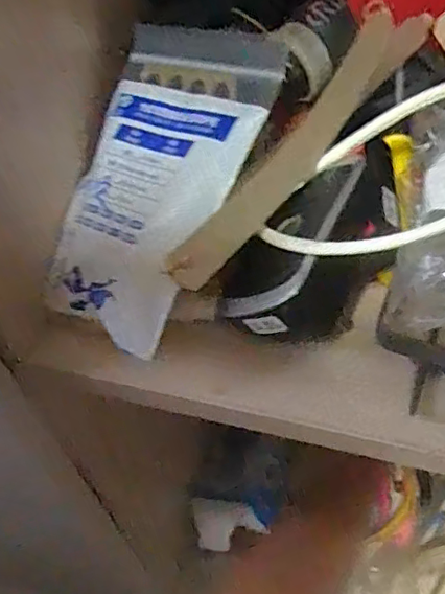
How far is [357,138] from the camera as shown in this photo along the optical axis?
0.271m

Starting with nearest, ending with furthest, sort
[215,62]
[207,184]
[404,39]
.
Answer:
[207,184], [215,62], [404,39]

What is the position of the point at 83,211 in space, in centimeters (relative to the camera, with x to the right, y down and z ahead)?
(-6.2, -3.7, 28.0)

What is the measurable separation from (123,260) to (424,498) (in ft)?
1.655

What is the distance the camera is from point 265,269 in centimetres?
26.0

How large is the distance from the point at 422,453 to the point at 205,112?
171mm

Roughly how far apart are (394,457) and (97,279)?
0.481ft

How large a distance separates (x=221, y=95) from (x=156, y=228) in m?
0.065

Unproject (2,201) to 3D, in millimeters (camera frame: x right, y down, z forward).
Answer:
(-110, -47, 321)

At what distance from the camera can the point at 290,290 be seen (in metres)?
0.230

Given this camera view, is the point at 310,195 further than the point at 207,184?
Yes

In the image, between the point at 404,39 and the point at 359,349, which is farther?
the point at 404,39

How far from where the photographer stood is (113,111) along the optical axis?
299 mm

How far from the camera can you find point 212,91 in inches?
10.50

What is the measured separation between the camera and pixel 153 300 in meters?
0.244

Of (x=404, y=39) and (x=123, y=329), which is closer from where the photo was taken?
(x=123, y=329)

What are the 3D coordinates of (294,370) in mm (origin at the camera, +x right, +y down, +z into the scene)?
(33, 35, 272)

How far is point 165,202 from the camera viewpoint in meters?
0.251

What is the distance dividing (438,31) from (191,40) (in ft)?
0.453

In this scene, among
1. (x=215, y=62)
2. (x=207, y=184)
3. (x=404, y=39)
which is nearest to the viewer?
(x=207, y=184)

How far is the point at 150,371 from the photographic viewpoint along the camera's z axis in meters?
0.278

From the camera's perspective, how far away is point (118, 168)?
276 mm

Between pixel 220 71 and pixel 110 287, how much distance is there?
105 mm
